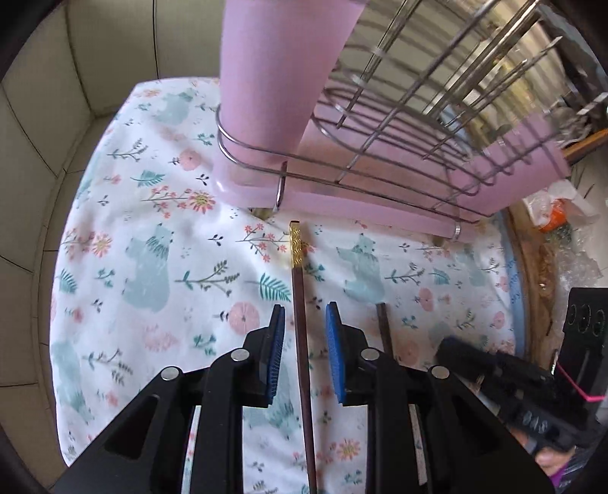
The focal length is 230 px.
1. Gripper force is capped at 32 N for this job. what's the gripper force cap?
32 N
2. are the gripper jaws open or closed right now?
open
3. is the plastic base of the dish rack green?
no, it's pink
4. Let me know the depth of the floral cloth at column 160, row 266. Give it in cm. A rough figure will do.
14
5. Could you estimate how far the gold-tipped chopstick at column 300, row 323 is from the camera (cm)? A rough figure will do.
16
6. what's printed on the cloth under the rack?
It has teal bears, flowers and leafy sprigs on a white background.
